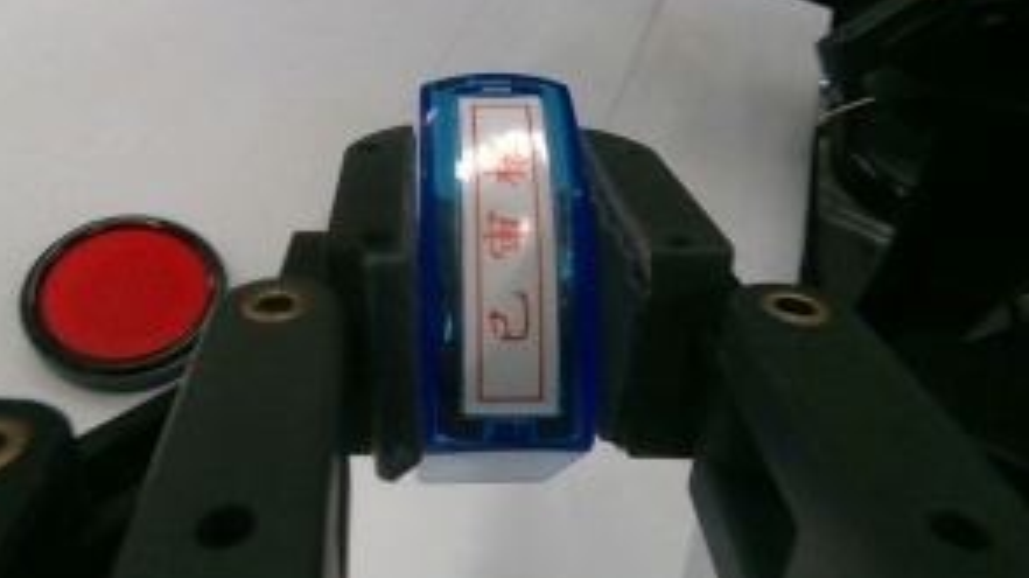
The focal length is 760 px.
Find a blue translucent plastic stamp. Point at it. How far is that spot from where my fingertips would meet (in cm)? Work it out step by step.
Where the fingertips would meet: pixel (474, 233), depth ≈ 10.8 cm
Blue translucent plastic stamp: pixel (509, 362), depth ≈ 9.8 cm
Ahead = object depth - fingertip depth = 9.8 - 10.8 = -1.0 cm
Right of the fingertips ≈ 0.4 cm
Down from the fingertips ≈ 1.7 cm
Distance = √(ahead² + right² + down²) = √((-1.0)² + 0.4² + 1.7²) = 2.0 cm
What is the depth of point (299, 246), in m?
0.10
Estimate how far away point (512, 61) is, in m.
0.41
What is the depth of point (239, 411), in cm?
6.5
